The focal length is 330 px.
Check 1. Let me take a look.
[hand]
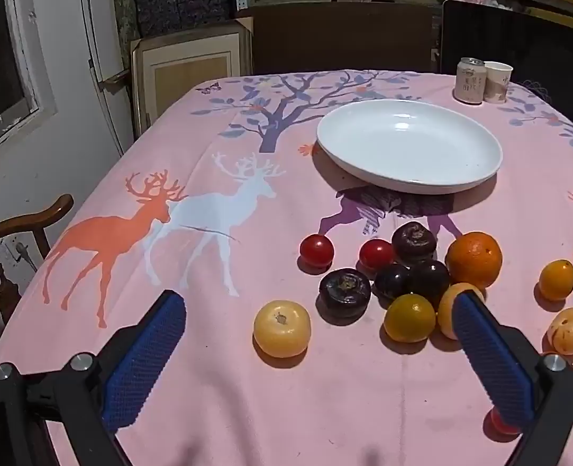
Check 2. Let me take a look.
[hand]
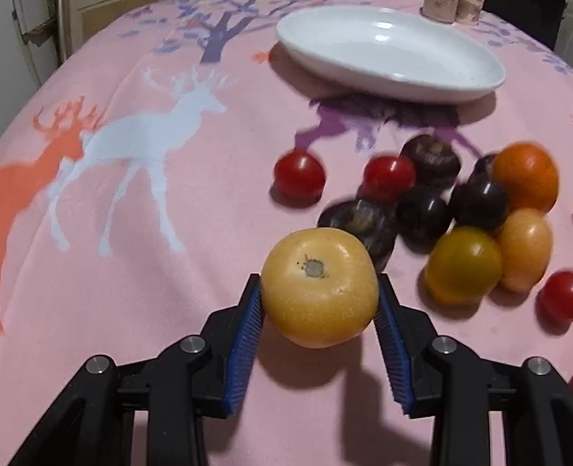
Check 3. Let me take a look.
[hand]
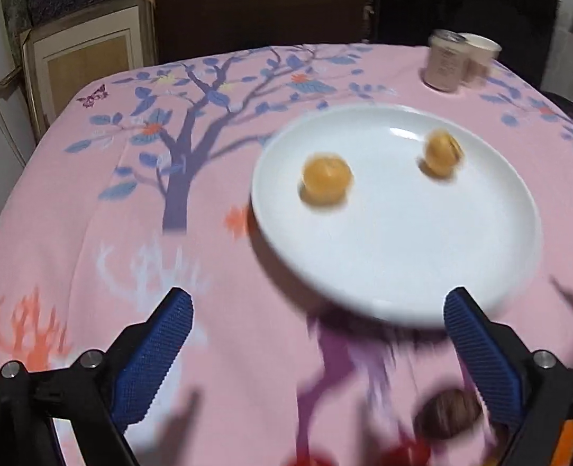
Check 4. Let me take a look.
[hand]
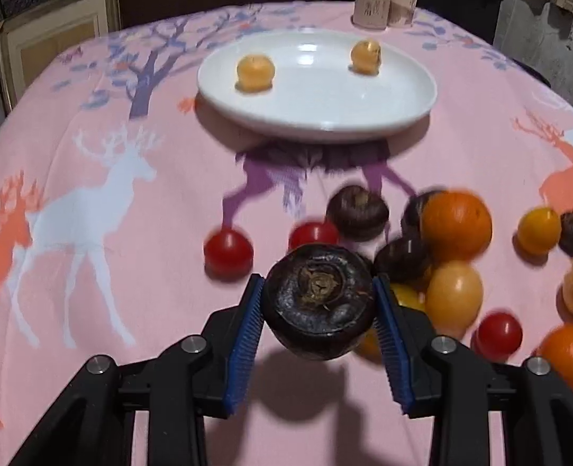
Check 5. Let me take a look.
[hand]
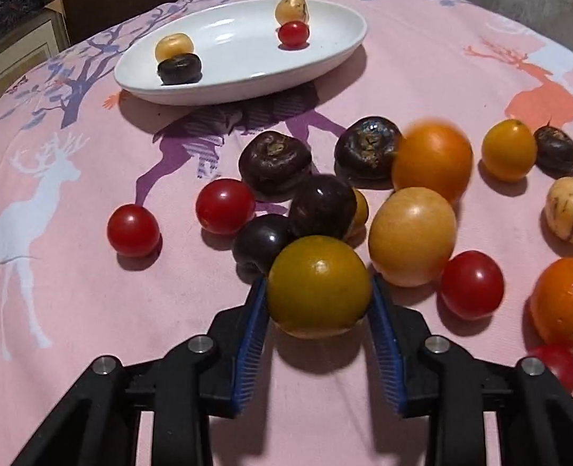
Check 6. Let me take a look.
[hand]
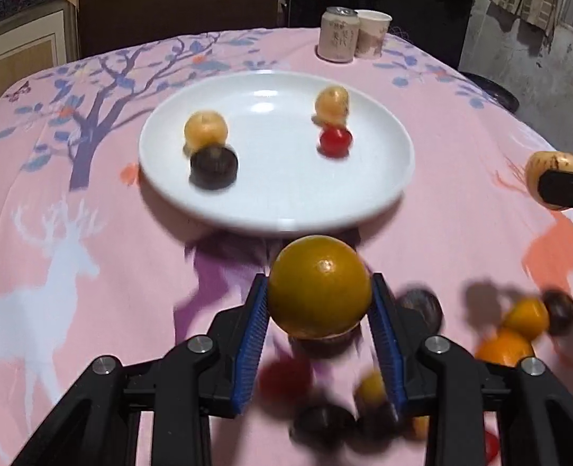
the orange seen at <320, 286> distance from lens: 10 cm
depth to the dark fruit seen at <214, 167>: 25 cm
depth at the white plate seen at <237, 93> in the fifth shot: 21 cm
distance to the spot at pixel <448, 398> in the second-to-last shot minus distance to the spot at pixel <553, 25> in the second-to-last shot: -80 cm
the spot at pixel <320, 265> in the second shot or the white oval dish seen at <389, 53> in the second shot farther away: the white oval dish seen at <389, 53> in the second shot
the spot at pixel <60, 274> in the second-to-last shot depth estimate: 17 cm
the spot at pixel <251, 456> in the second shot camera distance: 11 cm
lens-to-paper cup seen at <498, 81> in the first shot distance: 52 cm
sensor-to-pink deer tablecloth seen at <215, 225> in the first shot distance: 34 cm
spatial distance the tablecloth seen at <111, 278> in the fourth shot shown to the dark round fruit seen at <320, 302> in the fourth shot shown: 16 cm
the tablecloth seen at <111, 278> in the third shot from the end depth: 19 cm
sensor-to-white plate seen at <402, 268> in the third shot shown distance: 24 cm
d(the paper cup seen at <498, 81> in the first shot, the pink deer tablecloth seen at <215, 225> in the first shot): 62 cm
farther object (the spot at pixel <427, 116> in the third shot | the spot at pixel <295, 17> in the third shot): the spot at pixel <295, 17> in the third shot
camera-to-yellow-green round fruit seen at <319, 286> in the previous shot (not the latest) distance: 10 cm
